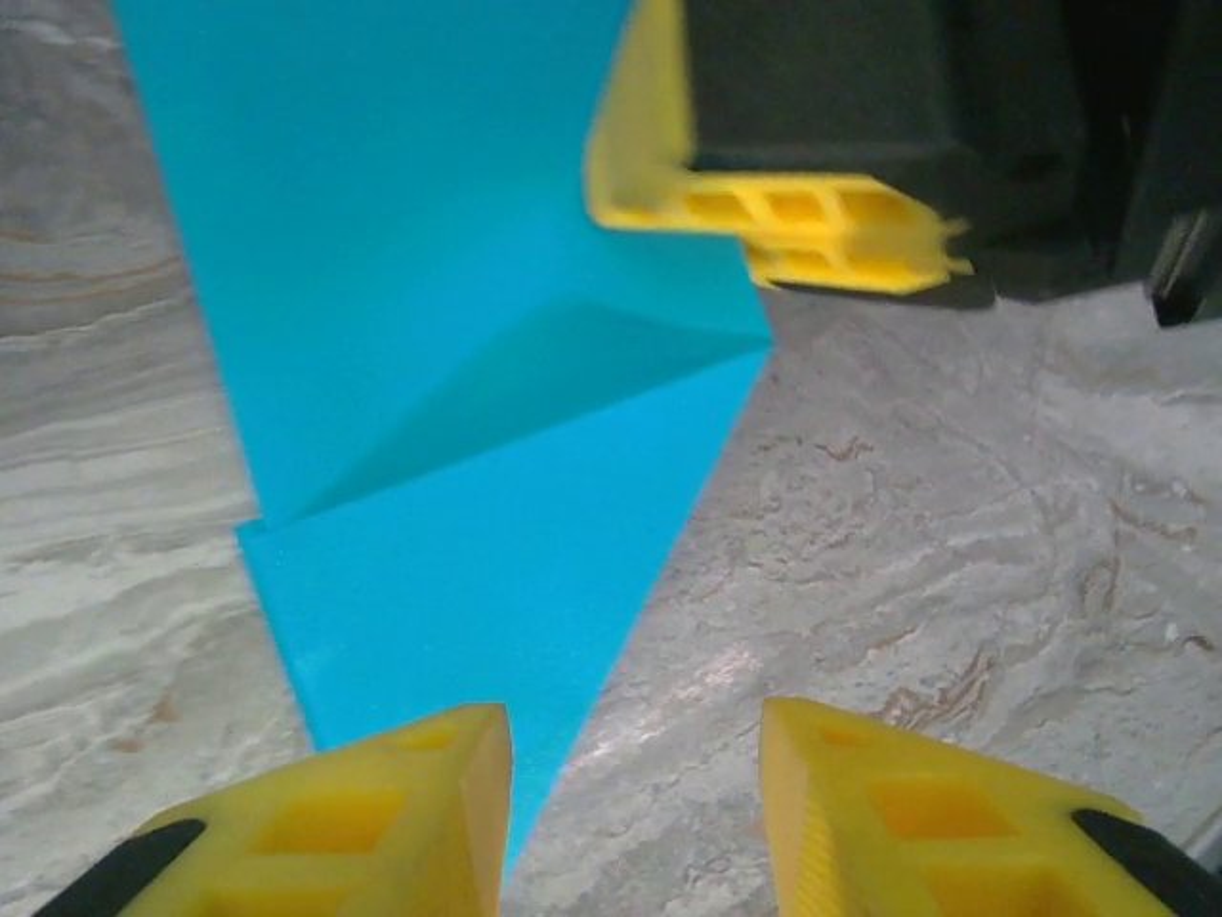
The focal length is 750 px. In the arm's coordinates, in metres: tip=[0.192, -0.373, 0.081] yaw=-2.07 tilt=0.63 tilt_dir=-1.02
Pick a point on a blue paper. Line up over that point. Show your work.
Blue paper: at (485, 390)
Spot straight below the gripper: (552, 681)
Offset right in the image ≈ -0.013 m
Offset up in the image ≈ 0.050 m
Image right, in the arm's axes = (cos(yaw), sin(yaw)) = (cos(-2.07), sin(-2.07)) = (-0.479, -0.878)
Image up, in the arm's axes = (-sin(yaw), cos(yaw)) = (0.878, -0.479)
Move = offset right · image right + offset up · image up = -0.013 · (-0.479, -0.878) + 0.050 · (0.878, -0.479) = (0.050, -0.013) m
Goal = tip + move = (0.192, -0.373) + (0.050, -0.013) = (0.242, -0.386) m
Distance to move = √(0.050² + (-0.013)²) = 0.052 m
Lined up already (within 0.02 m)? 0.052 ≥ 0.02, so no
